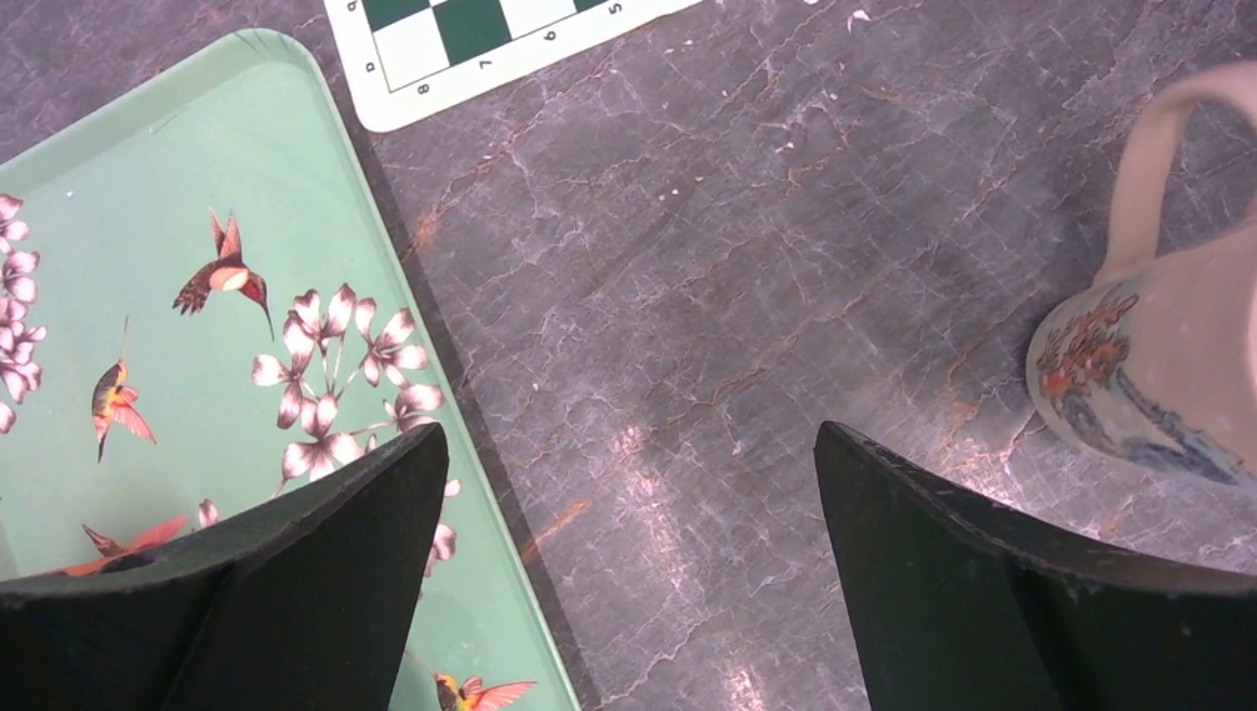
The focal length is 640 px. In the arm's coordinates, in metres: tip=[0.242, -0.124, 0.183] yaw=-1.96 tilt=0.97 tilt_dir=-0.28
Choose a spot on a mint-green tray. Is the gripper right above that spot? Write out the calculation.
Mint-green tray: at (224, 141)
Spot straight below the gripper: (692, 423)
Gap right in the picture ~ -0.261 m
Gap up in the picture ~ 0.160 m
Picture right, in the arm's axes = (cos(yaw), sin(yaw)) = (cos(-1.96), sin(-1.96)) = (-0.379, -0.925)
Picture up, in the arm's axes = (-sin(yaw), cos(yaw)) = (0.925, -0.379)
Move = gap right * picture right + gap up * picture up = -0.261 * (-0.379, -0.925) + 0.160 * (0.925, -0.379) = (0.247, 0.181) m
Goal = tip + move = (0.242, -0.124) + (0.247, 0.181) = (0.489, 0.057) m
Distance to move = sqrt(0.247**2 + 0.181**2) = 0.306 m
Lined up (within 0.02 m)? 0.306 >= 0.02, so no
